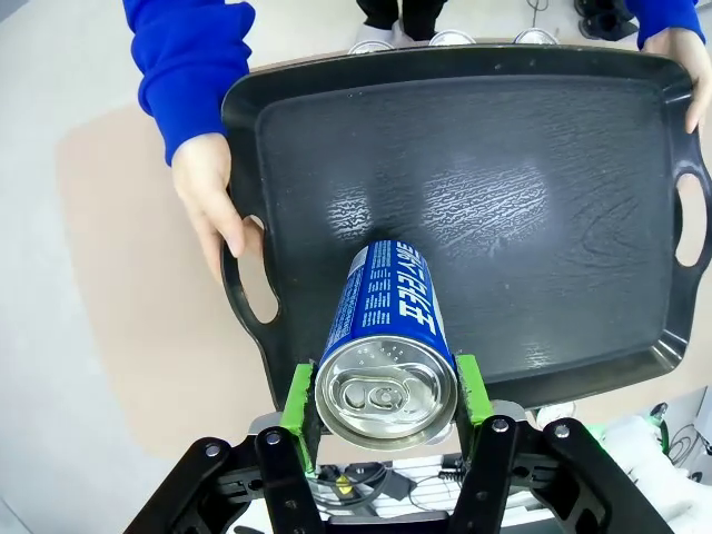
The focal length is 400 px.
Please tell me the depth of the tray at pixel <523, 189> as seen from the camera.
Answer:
About 0.291 m
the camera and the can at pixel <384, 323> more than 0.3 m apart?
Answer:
Nope
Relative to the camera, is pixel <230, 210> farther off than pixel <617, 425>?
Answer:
Nope
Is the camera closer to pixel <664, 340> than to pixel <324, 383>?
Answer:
Nope
